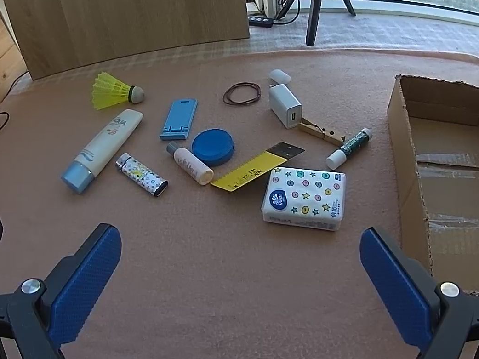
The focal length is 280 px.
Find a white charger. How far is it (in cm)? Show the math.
Position in the image: (284, 105)
Endpoints: (271, 87), (299, 123)
Apparent span = sqrt((299 - 271)^2 + (123 - 87)^2) = 46 px
Real span: about 5.7 cm
Distance from the camera = focal length * real span / apparent span = 280 * 5.7 / 46 = 34.7 cm
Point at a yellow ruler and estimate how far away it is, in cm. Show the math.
Position in the image: (274, 156)
Endpoints: (219, 187), (294, 145)
Apparent span = sqrt((294 - 219)^2 + (187 - 145)^2) = 86 px
Real span: about 9.6 cm
Distance from the camera = focal length * real span / apparent span = 280 * 9.6 / 86 = 31.3 cm
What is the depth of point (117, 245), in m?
0.101
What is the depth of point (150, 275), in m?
0.249
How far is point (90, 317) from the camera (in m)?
0.219
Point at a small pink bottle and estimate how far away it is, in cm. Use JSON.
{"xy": [185, 158], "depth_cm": 31.8}
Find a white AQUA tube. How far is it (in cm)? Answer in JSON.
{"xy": [90, 160], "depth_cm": 32.4}
